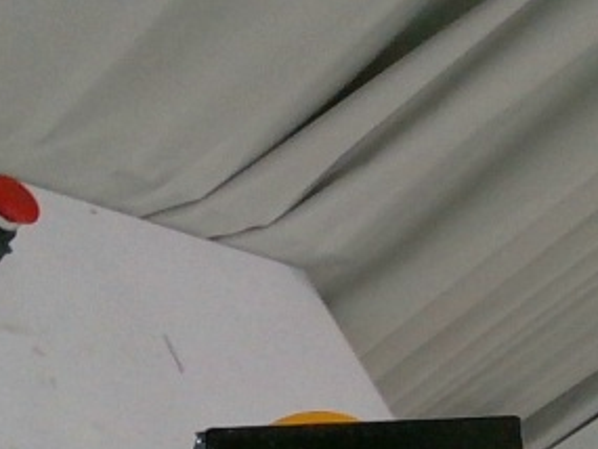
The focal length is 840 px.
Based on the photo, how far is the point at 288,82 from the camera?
721 millimetres

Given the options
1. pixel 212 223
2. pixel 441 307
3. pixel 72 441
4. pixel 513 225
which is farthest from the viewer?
pixel 441 307

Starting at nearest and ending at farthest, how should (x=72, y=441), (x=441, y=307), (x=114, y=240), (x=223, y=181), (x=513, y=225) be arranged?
(x=72, y=441)
(x=114, y=240)
(x=223, y=181)
(x=513, y=225)
(x=441, y=307)

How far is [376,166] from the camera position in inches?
34.75

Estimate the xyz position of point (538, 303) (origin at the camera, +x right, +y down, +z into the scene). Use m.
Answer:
(0.367, 0.123, 1.293)

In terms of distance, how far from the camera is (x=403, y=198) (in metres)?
0.969

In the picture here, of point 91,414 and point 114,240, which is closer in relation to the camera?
point 91,414

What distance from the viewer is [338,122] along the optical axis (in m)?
0.787

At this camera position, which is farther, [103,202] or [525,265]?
[525,265]

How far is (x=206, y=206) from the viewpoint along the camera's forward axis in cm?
82.8

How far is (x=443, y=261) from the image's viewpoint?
3.482 feet

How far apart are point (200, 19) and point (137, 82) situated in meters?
0.070

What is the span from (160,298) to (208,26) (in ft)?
0.819

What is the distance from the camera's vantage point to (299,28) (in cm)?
67.3

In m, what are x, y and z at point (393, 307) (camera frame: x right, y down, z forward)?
(0.123, 0.110, 1.098)

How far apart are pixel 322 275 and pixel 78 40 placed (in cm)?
56.9

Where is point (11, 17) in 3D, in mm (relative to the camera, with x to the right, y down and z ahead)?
(-178, -127, 525)

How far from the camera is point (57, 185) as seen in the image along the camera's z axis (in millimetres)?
706

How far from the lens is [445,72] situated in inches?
32.93

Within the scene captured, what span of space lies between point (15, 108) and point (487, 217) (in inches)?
24.17

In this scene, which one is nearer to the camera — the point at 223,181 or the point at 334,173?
the point at 223,181

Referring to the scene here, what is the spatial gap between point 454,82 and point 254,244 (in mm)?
275

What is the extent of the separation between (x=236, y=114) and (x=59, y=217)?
6.80 inches
